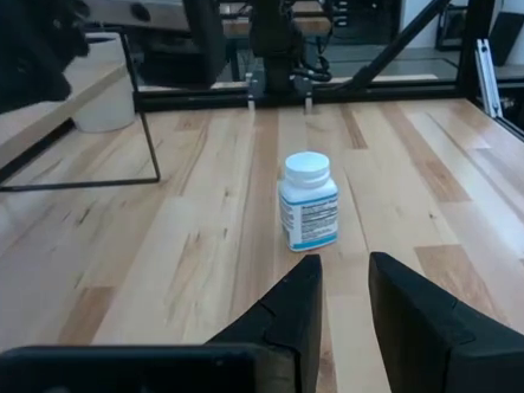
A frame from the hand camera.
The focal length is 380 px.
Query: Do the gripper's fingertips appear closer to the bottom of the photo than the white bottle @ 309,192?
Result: Yes.
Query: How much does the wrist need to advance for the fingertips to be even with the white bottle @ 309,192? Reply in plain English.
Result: For the fingertips to be even with the white bottle @ 309,192, the arm must advance 0.220 m.
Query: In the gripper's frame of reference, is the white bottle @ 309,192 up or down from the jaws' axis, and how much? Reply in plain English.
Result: The up/down offset of the white bottle @ 309,192 from the tool axis, in gripper coordinates, is 0.049 m down.
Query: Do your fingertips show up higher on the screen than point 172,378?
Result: Yes.
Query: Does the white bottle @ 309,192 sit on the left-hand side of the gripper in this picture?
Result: Yes
